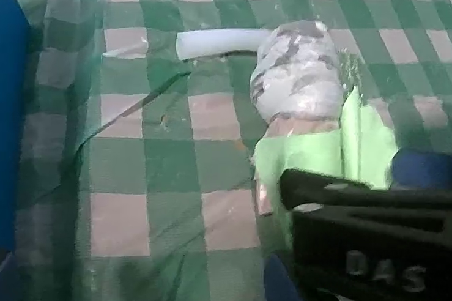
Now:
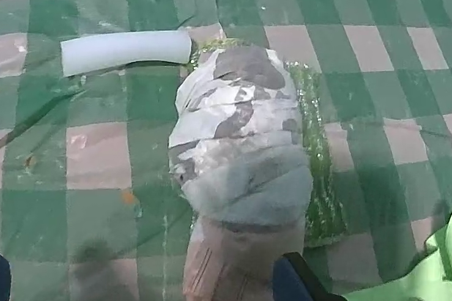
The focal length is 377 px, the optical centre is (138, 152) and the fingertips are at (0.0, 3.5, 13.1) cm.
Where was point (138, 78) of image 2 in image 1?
[235, 63]
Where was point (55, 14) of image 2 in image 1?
[163, 15]
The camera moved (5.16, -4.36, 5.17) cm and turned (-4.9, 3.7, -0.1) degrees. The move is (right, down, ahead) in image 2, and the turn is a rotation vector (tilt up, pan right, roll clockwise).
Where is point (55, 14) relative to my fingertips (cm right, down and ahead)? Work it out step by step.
Same point in image 1: (163, 15)
Lens distortion: too large to triangulate
Estimated depth ≈ 21.0 cm
Right of the camera ≈ -5.0 cm
Down from the camera ≈ -8.2 cm
Offset = (right, down, depth) - fingertips = (-5.0, -8.2, 21.0) - (0.0, 3.5, 13.1) = (-5.0, -11.7, 7.9) cm
Is that point where the fingertips would close? no
